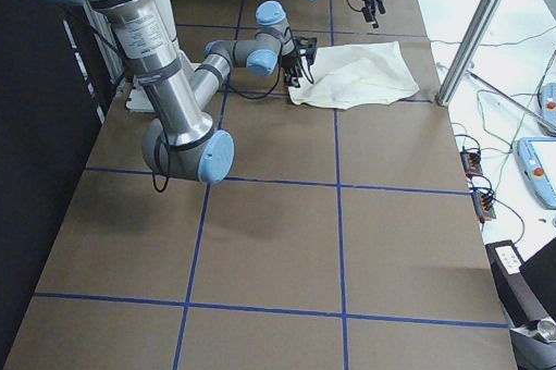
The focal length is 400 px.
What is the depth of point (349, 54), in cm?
159.0
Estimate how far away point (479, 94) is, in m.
1.627
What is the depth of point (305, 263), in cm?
108.6
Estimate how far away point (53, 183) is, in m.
1.172
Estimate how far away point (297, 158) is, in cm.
129.6
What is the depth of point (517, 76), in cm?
169.3
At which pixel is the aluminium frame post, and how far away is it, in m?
(477, 31), 1.190 m
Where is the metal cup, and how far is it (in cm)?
(550, 330), 106.1 cm
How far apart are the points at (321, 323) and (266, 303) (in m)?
0.147
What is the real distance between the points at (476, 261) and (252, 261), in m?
0.603
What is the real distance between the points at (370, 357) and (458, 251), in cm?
39.6
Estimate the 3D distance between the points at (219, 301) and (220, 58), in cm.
65.3
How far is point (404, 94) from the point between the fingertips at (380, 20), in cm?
32.6
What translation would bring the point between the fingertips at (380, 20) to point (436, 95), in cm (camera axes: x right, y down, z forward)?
17.0, 31.7, -11.2
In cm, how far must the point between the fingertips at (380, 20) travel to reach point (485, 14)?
47.6
